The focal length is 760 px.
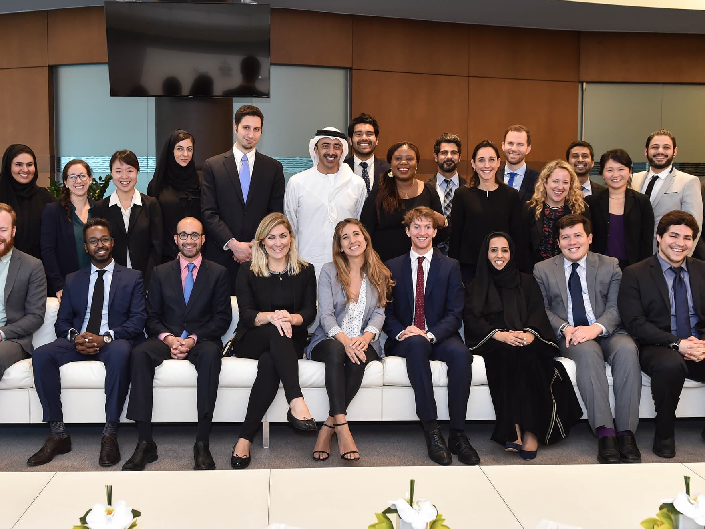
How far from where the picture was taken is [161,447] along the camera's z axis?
4376mm

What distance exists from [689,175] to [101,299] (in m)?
4.06

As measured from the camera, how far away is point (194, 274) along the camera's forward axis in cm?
458

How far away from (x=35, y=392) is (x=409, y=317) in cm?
223

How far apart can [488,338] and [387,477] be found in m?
1.82

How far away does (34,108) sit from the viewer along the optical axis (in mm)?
7745

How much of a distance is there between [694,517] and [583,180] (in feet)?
12.5

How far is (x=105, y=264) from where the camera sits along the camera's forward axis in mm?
4509

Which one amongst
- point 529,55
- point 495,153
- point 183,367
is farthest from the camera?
point 529,55

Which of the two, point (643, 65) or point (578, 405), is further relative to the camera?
point (643, 65)

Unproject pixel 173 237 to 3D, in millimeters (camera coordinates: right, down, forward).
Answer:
(-1238, -188, 5214)

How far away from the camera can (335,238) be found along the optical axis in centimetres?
465

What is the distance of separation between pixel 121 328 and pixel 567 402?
261cm

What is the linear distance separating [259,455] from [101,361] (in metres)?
1.05

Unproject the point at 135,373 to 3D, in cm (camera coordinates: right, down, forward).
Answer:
(-120, 60, 417)

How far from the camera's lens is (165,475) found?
2.86m

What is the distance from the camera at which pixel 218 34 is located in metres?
6.64

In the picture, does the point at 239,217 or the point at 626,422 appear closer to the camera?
the point at 626,422

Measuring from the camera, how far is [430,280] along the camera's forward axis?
15.3 ft

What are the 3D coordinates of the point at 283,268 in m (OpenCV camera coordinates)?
(-0.42, 0.02, 4.57)

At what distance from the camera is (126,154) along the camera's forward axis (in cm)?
495

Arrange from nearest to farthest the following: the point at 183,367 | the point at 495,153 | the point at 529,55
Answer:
the point at 183,367, the point at 495,153, the point at 529,55
